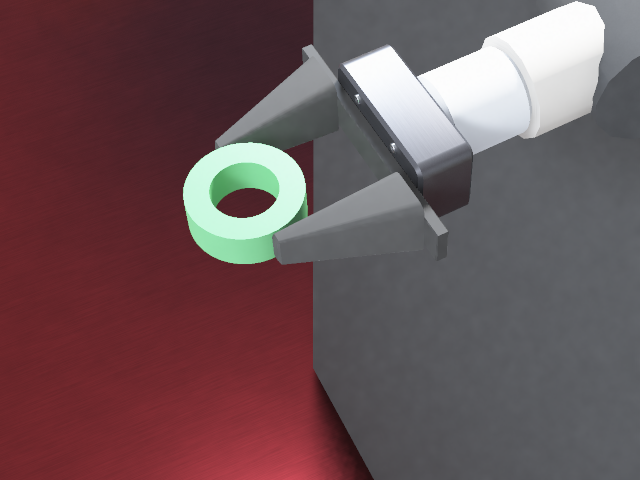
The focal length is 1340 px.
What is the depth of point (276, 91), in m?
0.63
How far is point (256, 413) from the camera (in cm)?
179.8
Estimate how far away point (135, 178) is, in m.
2.03
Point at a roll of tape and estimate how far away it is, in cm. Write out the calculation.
Position in the image: (236, 175)
Edges: (186, 213), (305, 193)
Size in pixels = sqrt((305 - 186)^2 + (213 - 193)^2) = 121 px
Real size ≈ 5.4 cm
Distance from the camera = focal length * real size / size in pixels = 1340 * 5.4 / 121 = 59.8 cm
